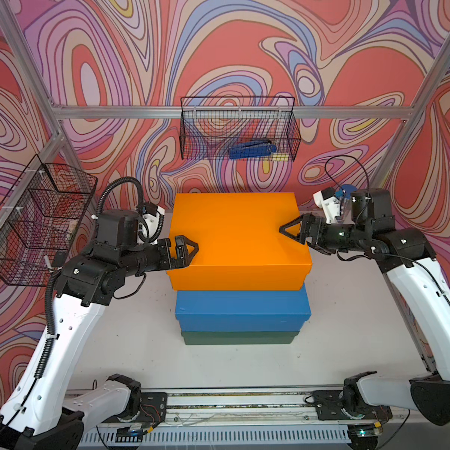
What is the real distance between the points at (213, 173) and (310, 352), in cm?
74.4
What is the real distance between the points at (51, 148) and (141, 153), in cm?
29.8
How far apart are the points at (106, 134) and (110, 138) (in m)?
0.019
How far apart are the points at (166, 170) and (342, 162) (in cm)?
69.9
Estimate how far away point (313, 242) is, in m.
0.584
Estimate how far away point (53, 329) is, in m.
0.395
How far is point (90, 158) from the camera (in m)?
1.064
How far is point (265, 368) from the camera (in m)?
0.819
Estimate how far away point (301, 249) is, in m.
0.645
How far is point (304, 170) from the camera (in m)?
1.118
